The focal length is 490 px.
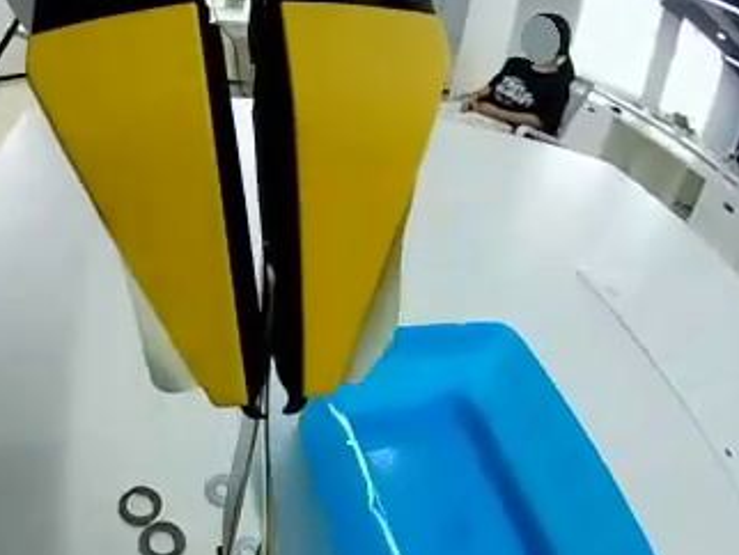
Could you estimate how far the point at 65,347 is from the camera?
0.742 ft

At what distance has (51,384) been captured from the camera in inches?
8.01

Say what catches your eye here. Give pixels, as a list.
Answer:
- tweezers (242, 528)

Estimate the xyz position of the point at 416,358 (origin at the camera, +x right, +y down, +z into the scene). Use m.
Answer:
(0.024, 0.039, 0.237)

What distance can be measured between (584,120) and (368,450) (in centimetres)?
313.0

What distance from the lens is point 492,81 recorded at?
217.0cm

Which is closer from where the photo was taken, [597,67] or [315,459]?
[315,459]

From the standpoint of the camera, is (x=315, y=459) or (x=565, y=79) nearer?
(x=315, y=459)

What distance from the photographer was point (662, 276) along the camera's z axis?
556 millimetres

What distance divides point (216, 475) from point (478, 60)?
4.318 m

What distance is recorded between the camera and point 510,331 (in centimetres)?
25.1

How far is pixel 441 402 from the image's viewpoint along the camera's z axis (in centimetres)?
26.1

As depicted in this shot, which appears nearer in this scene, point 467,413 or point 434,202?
point 467,413

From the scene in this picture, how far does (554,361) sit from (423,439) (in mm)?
144

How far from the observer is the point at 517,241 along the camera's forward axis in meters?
0.482

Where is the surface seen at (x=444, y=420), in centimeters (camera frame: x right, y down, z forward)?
(4.3, 7.6, 25.5)

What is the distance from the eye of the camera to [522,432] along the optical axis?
0.234 meters

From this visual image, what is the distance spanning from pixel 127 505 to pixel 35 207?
11.50 inches
